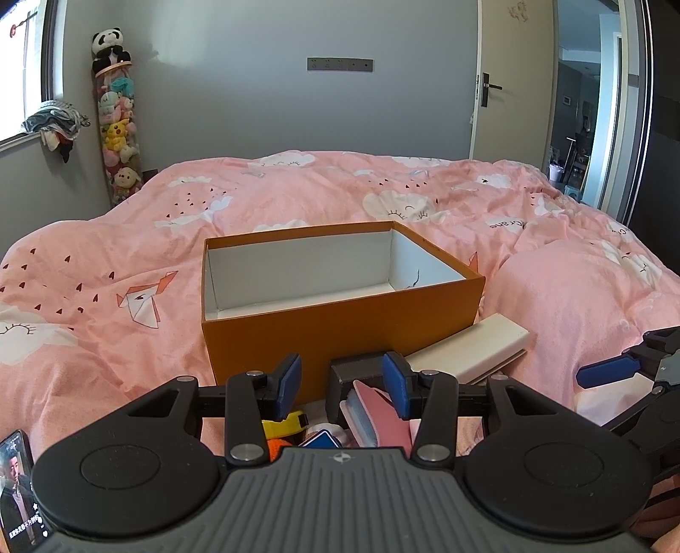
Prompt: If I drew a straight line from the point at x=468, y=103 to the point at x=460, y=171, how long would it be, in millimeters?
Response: ~1261 millimeters

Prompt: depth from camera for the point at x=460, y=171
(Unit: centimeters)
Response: About 113.0 centimeters from the camera.

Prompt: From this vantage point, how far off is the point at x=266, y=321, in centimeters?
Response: It's roughly 25.7 centimeters from the lens.

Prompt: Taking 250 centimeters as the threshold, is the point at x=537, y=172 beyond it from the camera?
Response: No.

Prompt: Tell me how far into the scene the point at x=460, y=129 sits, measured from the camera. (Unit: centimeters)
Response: Close to 202.3 centimeters.

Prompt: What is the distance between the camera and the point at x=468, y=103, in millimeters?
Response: Close to 1908 millimeters.

